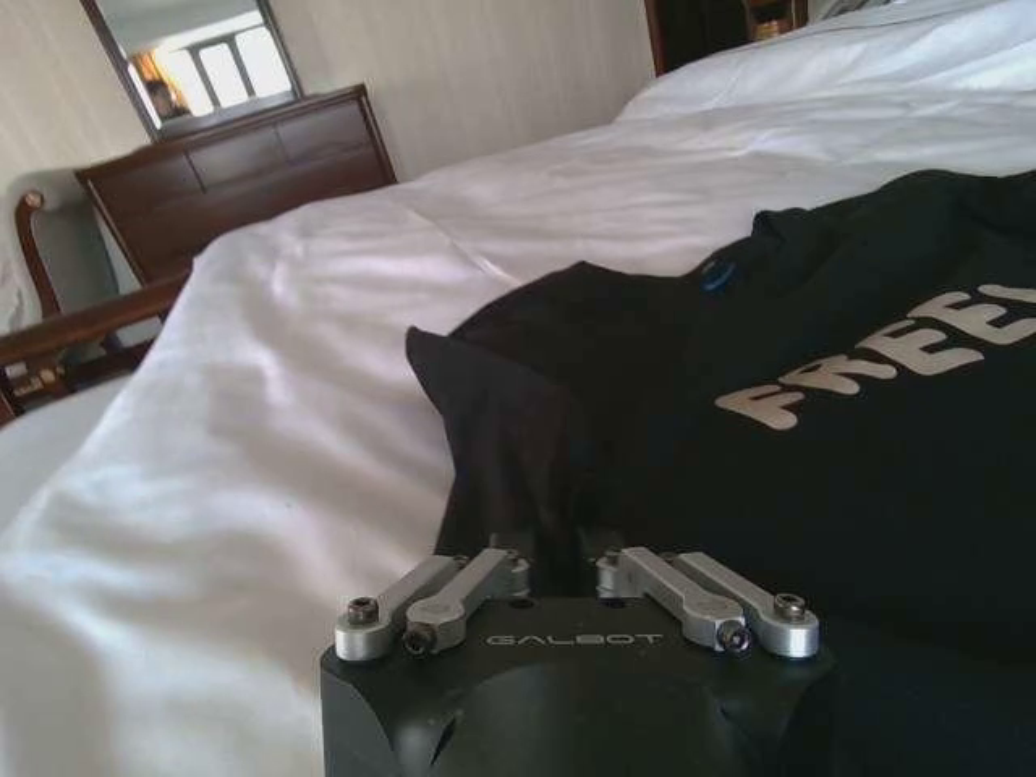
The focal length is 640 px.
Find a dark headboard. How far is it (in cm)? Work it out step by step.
Pixel: (167, 198)
Edges: (110, 229), (378, 132)
Span in pixels = sqrt((378 - 110)^2 + (229 - 132)^2) = 285 px
Actual span: about 112.6 cm
Distance = focal length * actual span / span in pixels = 640 * 112.6 / 285 = 252.9 cm
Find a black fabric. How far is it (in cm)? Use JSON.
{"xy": [876, 497], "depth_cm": 22.0}
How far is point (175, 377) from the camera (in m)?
0.563
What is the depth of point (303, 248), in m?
0.923
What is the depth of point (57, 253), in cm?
233.4
